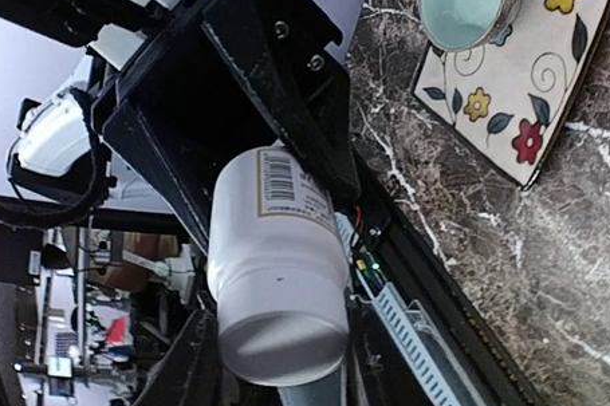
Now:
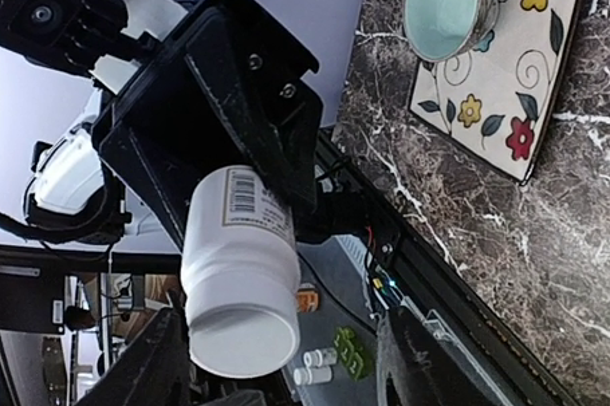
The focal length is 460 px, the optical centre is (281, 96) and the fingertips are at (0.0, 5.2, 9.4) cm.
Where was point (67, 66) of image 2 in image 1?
[66, 36]
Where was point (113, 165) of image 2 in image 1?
[118, 149]
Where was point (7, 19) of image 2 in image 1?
out of view
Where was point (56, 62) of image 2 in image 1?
[54, 31]
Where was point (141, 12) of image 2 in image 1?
out of view
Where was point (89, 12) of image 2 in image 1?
out of view
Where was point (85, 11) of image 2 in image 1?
out of view
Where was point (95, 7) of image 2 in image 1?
out of view
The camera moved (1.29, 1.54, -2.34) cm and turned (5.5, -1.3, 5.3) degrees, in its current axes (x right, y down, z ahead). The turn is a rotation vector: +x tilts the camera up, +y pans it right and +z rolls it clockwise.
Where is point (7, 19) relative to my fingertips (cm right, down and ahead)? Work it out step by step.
Same point in image 1: out of view, so can't triangulate
Depth ≈ 13.5 cm
Right of the camera ≈ -9.2 cm
Down from the camera ≈ -2.6 cm
From the fingertips = (right, down, depth) - fingertips = (-9.2, -2.6, 13.5) - (0.0, 5.2, 9.4) = (-9.2, -7.8, 4.1) cm
Would the fingertips close on that exact spot? no
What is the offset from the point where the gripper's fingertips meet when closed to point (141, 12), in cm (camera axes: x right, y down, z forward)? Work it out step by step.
Same point in image 1: out of view, so can't triangulate
Depth ≈ 19.1 cm
Right of the camera ≈ -6.1 cm
Down from the camera ≈ -3.6 cm
From the fingertips = (right, down, depth) - fingertips = (-6.1, -3.6, 19.1) - (0.0, 5.2, 9.4) = (-6.1, -8.8, 9.7) cm
Would the fingertips close on that exact spot? no
